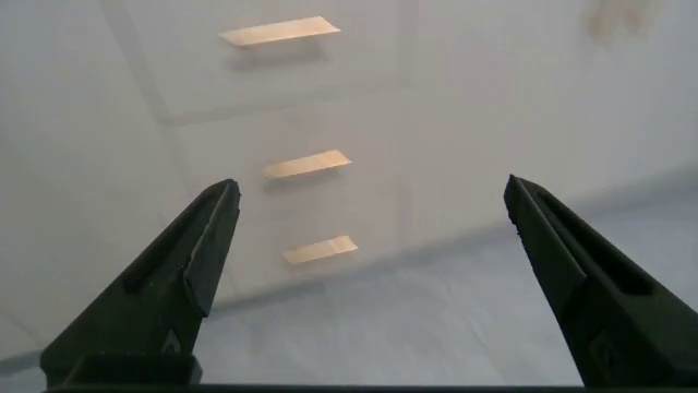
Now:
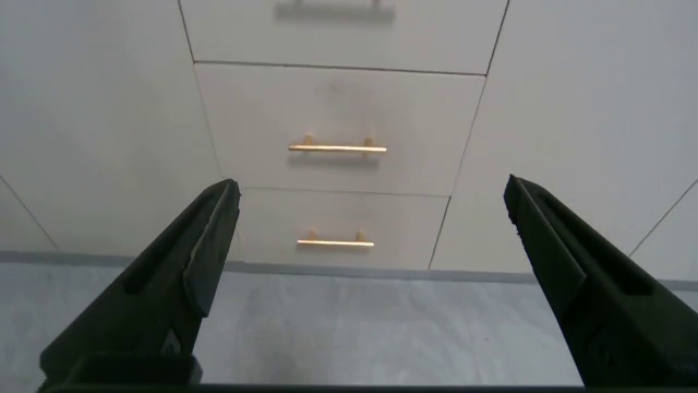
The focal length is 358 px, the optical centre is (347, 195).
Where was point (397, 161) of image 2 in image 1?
[358, 170]
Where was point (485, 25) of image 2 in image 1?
[399, 48]
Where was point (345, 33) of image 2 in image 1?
[295, 74]
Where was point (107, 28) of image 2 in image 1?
[90, 110]
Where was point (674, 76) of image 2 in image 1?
[534, 59]
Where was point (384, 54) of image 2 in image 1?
[329, 83]
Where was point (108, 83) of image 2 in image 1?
[93, 158]
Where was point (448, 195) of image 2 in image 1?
[403, 187]
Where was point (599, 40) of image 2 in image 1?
[479, 43]
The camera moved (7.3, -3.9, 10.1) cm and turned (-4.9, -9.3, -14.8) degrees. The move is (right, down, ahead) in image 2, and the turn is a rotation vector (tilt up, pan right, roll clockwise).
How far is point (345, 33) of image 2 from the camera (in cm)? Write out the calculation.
In image 1: (295, 74)
Lens distortion: small
Without the rotation = (295, 74) rotated by (4.9, 9.3, 14.8) degrees = (390, 37)
Disparity in x = 390 - 345 = 45 px
Pixels from centre = 390 - 347 = 43 px
Depth = (focal length · move right - pixels from centre · move ahead) / disparity = (358 · 7.3 - 43 · 10.1) / 45 = (2613.4 - 434.3) / 45 = 2179.1 / 45 = 48.4 cm
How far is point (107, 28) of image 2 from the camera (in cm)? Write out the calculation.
In image 1: (90, 110)
Lens distortion: small
Without the rotation = (90, 110) rotated by (4.9, 9.3, 14.8) degrees = (194, 34)
Disparity in x = 194 - 107 = 87 px
Pixels from centre = 194 - 347 = -153 px
Depth = (focal length · move right - pixels from centre · move ahead) / disparity = (358 · 7.3 - (-153) · 10.1) / 87 = (2613.4 - (-1545.3)) / 87 = 4158.7 / 87 = 47.8 cm
